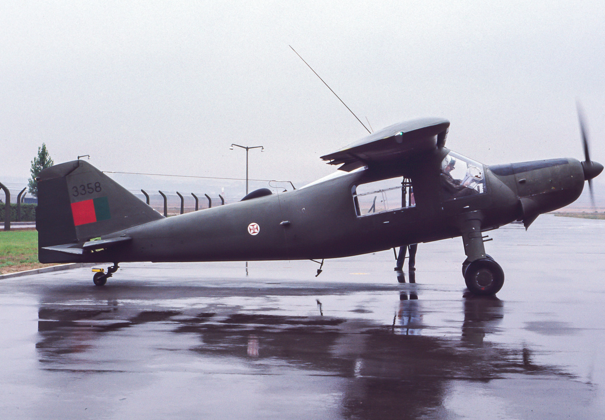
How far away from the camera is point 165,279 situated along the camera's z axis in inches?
621

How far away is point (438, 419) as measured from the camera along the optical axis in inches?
188

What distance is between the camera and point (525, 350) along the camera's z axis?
724 centimetres

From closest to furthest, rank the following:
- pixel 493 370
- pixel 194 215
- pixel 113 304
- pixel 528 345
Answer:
1. pixel 493 370
2. pixel 528 345
3. pixel 113 304
4. pixel 194 215

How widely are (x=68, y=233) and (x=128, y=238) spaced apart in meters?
1.65

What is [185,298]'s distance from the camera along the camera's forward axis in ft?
39.9

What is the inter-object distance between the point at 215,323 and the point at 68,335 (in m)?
2.02

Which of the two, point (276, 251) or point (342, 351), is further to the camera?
point (276, 251)

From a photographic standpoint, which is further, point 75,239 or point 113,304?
point 75,239

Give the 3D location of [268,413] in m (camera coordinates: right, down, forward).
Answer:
(-0.27, 1.63, 4.95)

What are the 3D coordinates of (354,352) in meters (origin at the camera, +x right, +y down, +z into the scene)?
(0.61, 1.65, 7.18)

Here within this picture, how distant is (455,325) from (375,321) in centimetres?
117

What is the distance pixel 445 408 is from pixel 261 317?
198 inches

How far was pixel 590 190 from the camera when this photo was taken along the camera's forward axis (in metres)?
14.0

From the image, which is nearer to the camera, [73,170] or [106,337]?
[106,337]

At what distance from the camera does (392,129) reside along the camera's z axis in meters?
11.4

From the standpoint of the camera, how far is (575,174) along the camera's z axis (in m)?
13.1

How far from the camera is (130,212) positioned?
1436 cm

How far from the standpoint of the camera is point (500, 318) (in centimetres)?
955

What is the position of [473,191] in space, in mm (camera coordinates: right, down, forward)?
(3475, -378, 12656)

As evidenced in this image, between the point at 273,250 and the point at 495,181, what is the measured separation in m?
4.84

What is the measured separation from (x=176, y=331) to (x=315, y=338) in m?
2.00

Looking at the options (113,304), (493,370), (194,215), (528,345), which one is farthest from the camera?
(194,215)
